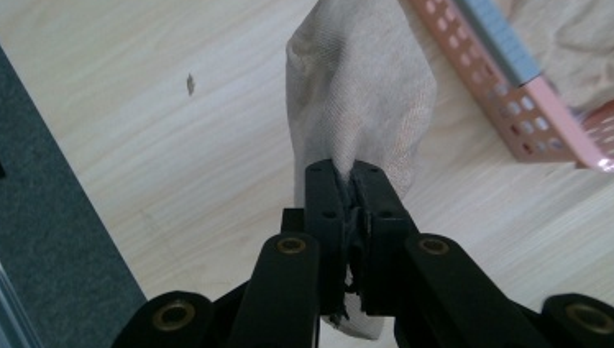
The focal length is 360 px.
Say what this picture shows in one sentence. A black gripper is holding a piece of beige-grey fabric that looks like a sock over a pale wood-grain surface, with a pink basket nearby.
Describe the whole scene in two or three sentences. A black gripper reaches in from the bottom of the photo and pinches a soft beige-grey cloth item that looks like a sock. Below it is a light surface with a wood grain, and a dark grey area lies along the left side. At the upper right is part of a pink basket with holes, with a blue-grey piece on its rim and more beige fabric beside it.
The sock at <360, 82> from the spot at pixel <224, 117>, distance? roughly 171 mm
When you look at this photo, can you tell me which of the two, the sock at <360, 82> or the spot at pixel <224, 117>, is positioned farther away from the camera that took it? the spot at pixel <224, 117>
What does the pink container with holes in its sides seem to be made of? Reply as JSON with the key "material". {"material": "plastic"}
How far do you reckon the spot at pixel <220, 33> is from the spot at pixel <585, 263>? roughly 328 mm
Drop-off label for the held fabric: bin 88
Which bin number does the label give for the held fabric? The label gives bin 88.
